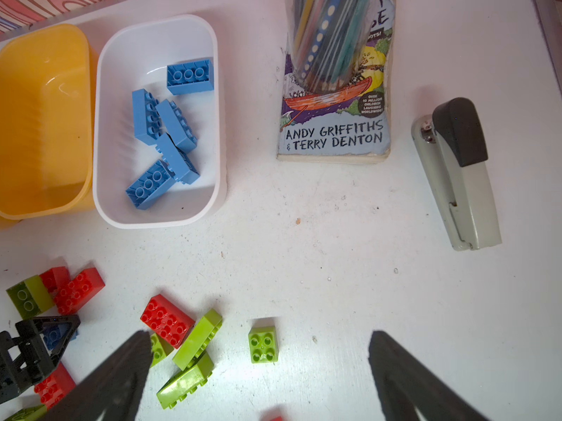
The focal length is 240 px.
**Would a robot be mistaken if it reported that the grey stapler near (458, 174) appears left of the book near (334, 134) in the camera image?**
yes

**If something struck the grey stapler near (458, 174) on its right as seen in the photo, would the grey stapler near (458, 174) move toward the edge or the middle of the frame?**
the middle

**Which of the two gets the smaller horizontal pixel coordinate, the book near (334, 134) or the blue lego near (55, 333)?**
the blue lego

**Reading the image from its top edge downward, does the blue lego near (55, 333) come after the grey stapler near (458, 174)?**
yes

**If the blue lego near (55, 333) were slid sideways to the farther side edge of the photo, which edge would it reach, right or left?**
right

